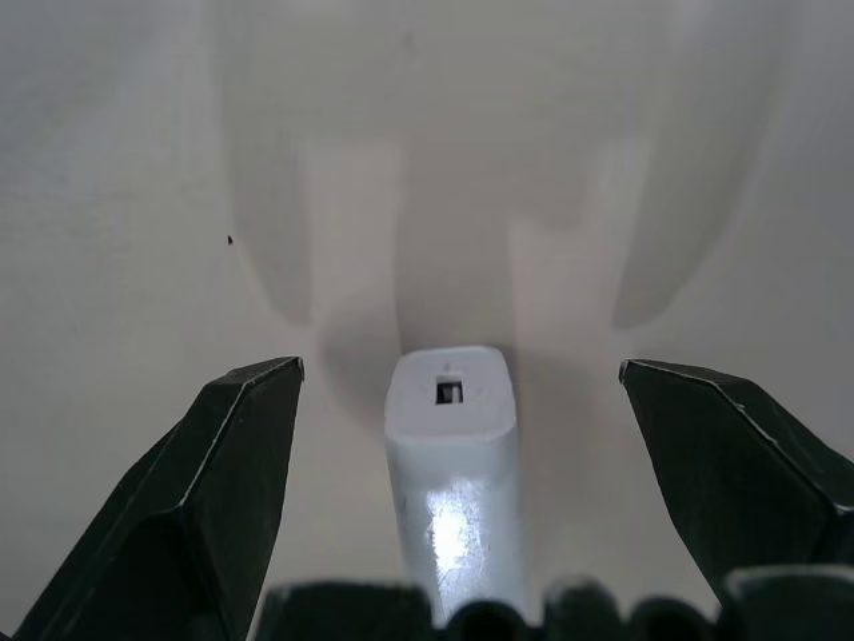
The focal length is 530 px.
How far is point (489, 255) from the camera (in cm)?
10.8
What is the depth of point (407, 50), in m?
0.094
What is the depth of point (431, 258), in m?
0.109
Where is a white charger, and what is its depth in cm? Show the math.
Position in the image: (453, 454)
Opposite edges: (393, 489), (520, 479)
Apparent size = sqrt((520 - 393)^2 + (489 - 479)^2) = 127 px
True size: about 2.3 cm
Distance = focal length * true size / apparent size = 530 * 2.3 / 127 = 9.6 cm
